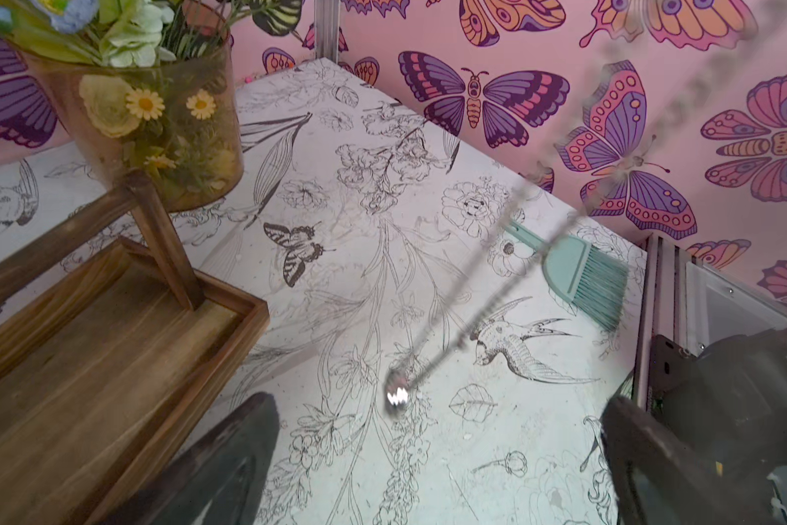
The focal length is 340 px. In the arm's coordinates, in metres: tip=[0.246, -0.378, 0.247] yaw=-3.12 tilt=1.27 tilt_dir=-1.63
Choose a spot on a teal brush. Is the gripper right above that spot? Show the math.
Teal brush: at (584, 274)
Going straight down, the gripper lands at: (367, 522)
Error right in the picture ≈ 0.265 m
Error up in the picture ≈ 0.256 m
Picture right, in the arm's axes = (cos(yaw), sin(yaw)) = (cos(-3.12), sin(-3.12)) = (-1.000, -0.022)
Picture up, in the arm's axes = (-sin(yaw), cos(yaw)) = (0.022, -1.000)
Move = error right × picture right + error up × picture up = 0.265 × (-1.000, -0.022) + 0.256 × (0.022, -1.000) = (-0.259, -0.262) m
New position = tip + move = (0.246, -0.378) + (-0.259, -0.262) = (-0.013, -0.640) m
Distance to move = √((-0.259)² + (-0.262)²) = 0.368 m
Lined up (within 0.02 m)? 0.368 ≥ 0.02, so no
